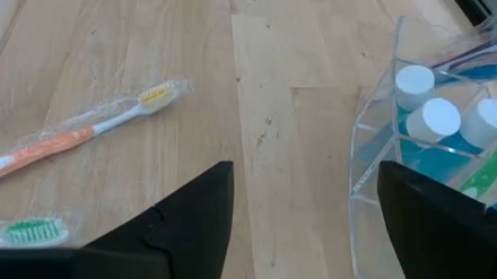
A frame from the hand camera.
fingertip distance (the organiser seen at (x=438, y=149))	5.5 in
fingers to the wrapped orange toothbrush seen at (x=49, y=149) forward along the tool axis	4.7 in
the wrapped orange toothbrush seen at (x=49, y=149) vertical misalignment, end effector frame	down by 2.0 in
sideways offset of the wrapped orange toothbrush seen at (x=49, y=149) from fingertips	left by 6.2 in
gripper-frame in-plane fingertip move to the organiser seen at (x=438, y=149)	right by 3.5 in, then down by 1.6 in
